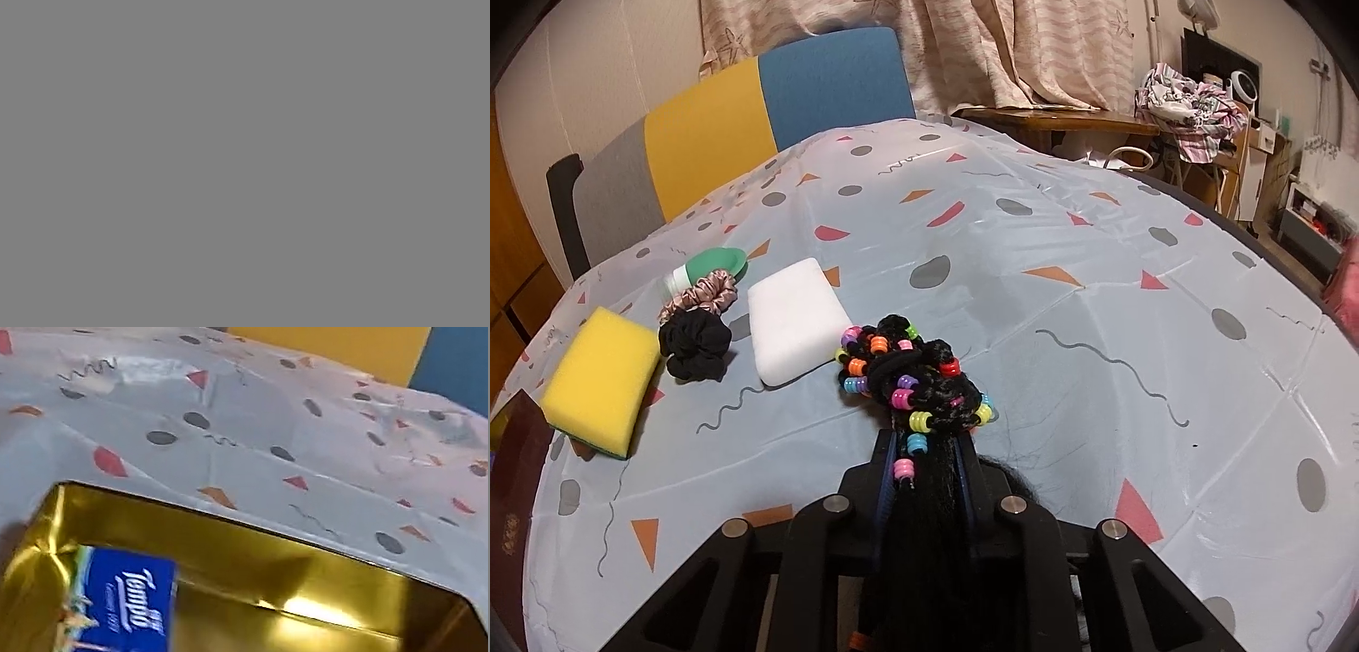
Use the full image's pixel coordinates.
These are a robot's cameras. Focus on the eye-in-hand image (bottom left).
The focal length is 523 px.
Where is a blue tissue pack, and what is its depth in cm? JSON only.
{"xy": [121, 633], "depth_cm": 23.4}
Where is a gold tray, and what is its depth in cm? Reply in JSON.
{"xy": [392, 577], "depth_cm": 31.3}
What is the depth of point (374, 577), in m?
0.31
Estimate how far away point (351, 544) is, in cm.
42.6
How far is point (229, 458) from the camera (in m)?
0.47
